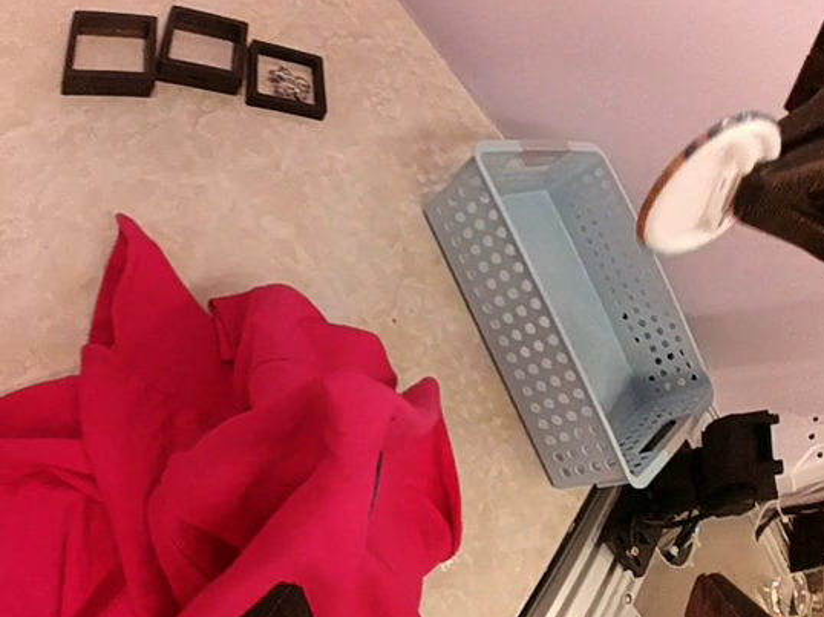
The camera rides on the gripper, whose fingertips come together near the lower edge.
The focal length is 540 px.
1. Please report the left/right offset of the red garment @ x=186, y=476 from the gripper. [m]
From here, 0.116 meters left.
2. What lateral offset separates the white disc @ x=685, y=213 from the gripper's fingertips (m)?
Looks like 0.041 meters right.
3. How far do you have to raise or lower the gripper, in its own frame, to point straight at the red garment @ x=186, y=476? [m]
You'd move 0.036 meters down.
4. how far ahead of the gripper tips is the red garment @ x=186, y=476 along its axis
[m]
The red garment @ x=186, y=476: 0.076 meters.
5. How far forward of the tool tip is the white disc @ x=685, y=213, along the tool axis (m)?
Around 0.046 meters to go.
